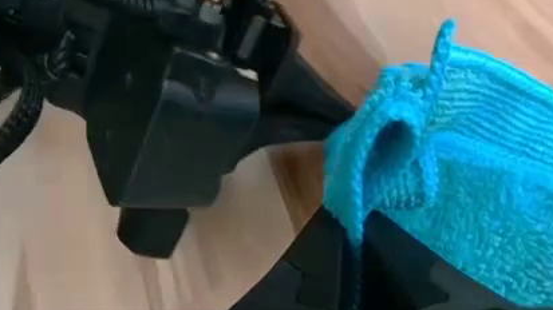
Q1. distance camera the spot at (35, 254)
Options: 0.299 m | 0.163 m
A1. 0.299 m

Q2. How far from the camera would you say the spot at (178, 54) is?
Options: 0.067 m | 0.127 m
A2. 0.127 m

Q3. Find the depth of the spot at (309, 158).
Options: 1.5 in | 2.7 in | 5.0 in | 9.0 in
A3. 9.0 in

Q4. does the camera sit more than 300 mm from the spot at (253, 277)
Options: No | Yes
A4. No

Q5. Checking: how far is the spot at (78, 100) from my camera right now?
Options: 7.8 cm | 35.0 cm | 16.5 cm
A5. 16.5 cm

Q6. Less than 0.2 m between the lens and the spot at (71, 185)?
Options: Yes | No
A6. No

